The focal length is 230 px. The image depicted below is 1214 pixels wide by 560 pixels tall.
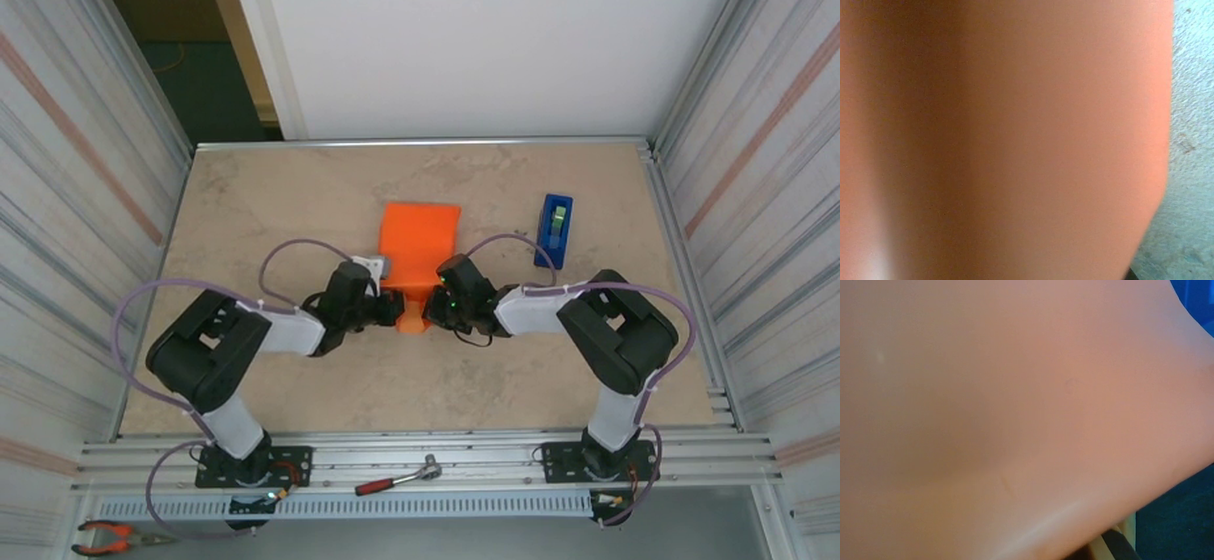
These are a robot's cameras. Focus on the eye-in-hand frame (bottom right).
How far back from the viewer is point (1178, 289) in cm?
27.5

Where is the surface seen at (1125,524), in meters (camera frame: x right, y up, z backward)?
(0.045, -0.047, -0.100)

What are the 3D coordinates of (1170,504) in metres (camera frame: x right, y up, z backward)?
(0.062, -0.037, -0.096)

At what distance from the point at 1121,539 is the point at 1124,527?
0.049m

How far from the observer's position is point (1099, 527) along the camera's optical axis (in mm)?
61

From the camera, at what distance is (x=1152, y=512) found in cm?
9.9

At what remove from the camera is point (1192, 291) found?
265 mm

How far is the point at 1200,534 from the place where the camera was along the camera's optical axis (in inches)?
3.54

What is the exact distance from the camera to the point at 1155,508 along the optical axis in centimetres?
9.8

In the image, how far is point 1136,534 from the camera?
0.100 meters

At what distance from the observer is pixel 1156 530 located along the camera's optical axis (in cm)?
9.6

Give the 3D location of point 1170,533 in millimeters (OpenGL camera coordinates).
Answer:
(61, -48, -94)

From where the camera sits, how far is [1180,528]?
0.304ft

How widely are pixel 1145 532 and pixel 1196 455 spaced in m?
0.041
